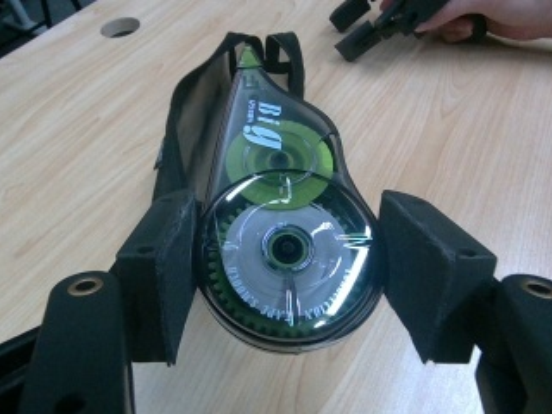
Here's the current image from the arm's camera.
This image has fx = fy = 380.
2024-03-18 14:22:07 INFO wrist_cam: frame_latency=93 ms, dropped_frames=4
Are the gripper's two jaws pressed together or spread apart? The gripper's two jaws are spread apart.
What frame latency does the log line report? The log line reports a frame latency of 93 ms.
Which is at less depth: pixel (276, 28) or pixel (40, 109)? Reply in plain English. Closer: pixel (40, 109)
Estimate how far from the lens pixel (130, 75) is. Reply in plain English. Roughly 393 mm from the viewpoint.
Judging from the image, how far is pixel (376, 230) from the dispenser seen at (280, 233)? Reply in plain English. roughly 25 mm
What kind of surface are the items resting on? A light wood-grain tabletop
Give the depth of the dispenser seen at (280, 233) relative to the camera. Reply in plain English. The camera is 95 mm from the dispenser seen at (280, 233).
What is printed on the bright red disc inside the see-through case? There's no red disc; it's green.
